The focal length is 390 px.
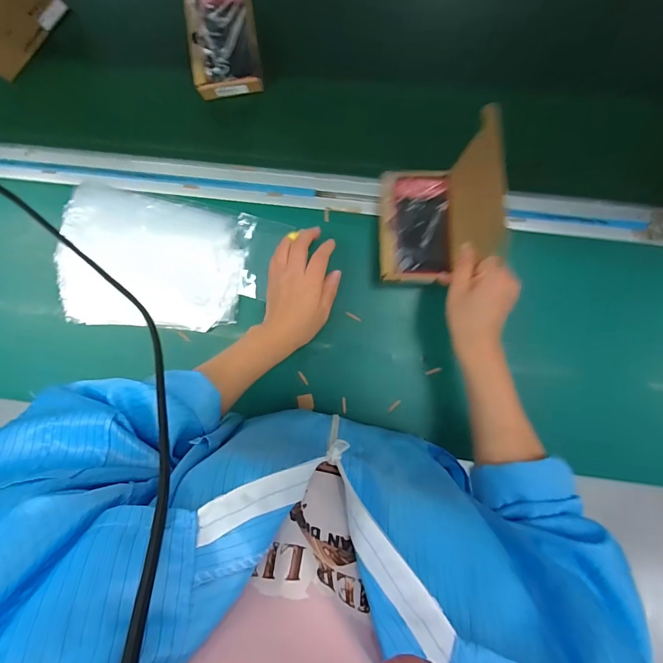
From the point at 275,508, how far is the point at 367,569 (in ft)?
0.184

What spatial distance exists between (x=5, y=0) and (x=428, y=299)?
24.37 inches

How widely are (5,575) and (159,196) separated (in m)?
0.456

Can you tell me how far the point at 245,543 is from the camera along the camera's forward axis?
0.176 m

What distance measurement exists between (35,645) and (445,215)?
1.536ft

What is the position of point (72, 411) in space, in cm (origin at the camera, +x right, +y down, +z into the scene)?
(-18.5, 5.7, 27.8)

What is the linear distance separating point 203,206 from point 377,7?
1.755 ft

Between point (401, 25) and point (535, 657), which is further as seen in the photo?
point (401, 25)

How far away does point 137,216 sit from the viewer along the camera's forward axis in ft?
1.642

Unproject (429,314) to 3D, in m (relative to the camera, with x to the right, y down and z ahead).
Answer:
(0.126, -0.022, 0.501)

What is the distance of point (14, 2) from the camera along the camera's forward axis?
1.540 feet

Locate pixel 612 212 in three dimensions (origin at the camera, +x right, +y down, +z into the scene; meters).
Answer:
(0.384, -0.162, 0.533)

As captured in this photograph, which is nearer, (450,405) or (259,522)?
(259,522)

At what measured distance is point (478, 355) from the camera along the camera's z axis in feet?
1.235

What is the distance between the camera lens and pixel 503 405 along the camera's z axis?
369mm

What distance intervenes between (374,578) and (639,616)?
0.815 ft

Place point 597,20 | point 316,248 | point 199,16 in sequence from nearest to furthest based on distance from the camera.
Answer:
point 316,248
point 199,16
point 597,20

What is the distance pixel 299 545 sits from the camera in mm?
191

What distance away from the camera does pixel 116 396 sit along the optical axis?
0.307 metres

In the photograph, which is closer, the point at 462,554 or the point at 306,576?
the point at 306,576

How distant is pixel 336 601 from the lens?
0.179m

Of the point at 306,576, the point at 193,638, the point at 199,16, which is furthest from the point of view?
the point at 199,16

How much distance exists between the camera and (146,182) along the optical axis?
50.6 centimetres
